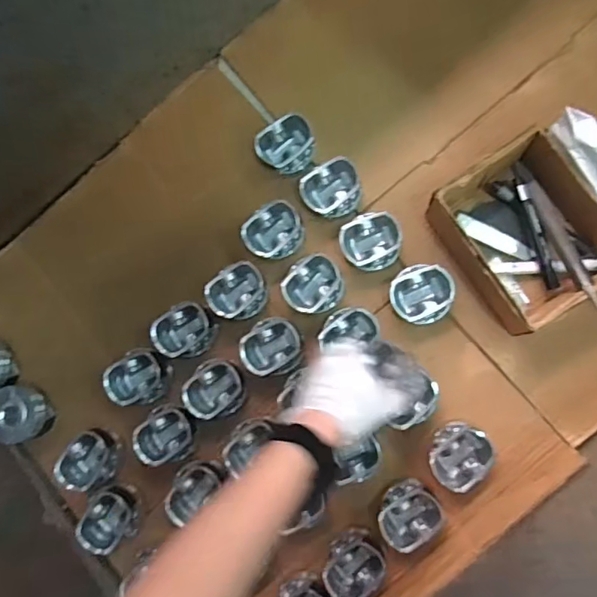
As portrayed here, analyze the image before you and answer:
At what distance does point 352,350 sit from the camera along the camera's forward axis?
530 mm

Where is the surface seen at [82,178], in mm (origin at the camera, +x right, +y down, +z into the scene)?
(-315, -175, 768)

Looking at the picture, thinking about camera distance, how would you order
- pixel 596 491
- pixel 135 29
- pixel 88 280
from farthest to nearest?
pixel 88 280
pixel 135 29
pixel 596 491

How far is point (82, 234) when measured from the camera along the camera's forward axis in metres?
0.75

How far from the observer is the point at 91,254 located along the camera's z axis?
29.52 inches

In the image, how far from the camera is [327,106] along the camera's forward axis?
0.75 meters

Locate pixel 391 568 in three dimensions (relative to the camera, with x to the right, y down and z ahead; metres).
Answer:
(0.120, 0.348, 0.681)

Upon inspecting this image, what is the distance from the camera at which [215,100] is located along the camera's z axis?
0.74 meters

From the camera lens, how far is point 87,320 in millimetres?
748

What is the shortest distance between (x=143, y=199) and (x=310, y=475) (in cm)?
50.2

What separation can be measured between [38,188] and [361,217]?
0.47 meters

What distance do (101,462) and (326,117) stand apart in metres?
0.56

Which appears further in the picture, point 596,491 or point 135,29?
point 135,29

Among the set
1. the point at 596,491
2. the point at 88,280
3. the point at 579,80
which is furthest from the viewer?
the point at 88,280

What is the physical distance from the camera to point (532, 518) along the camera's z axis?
23.53 inches

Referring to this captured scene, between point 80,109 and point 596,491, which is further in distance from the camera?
point 80,109

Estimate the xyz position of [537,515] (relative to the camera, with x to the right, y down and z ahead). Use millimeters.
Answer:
(269, 244, 593)

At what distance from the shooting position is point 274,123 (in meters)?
0.70

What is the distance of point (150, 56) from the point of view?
656mm

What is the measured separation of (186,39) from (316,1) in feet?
0.61

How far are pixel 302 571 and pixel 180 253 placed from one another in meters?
0.46

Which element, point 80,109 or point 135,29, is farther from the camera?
point 80,109

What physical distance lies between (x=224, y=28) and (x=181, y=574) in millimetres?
661
